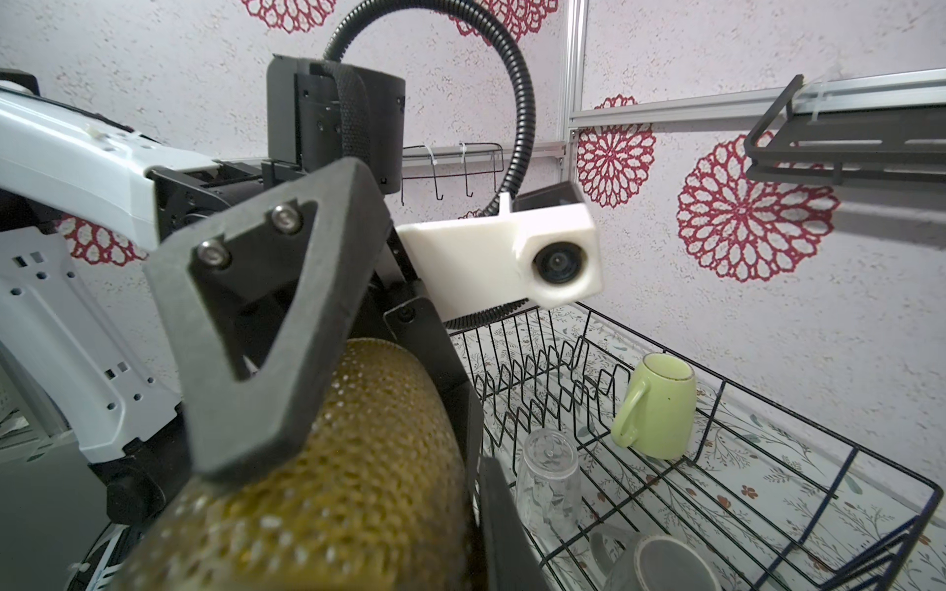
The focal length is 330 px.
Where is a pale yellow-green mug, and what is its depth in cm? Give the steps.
Pixel: (652, 425)
Edge pixels: (643, 453), (677, 358)
Size in pixels = √((677 - 643)² + (453 - 358)²) = 101 px
True size ≈ 12.2 cm
Depth = focal length · true size / size in pixels = 330 · 12.2 / 101 = 39.9 cm
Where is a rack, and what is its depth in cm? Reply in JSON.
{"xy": [776, 499], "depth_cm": 39.4}
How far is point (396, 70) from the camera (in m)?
0.606
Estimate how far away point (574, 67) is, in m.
0.730
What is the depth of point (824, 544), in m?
0.348
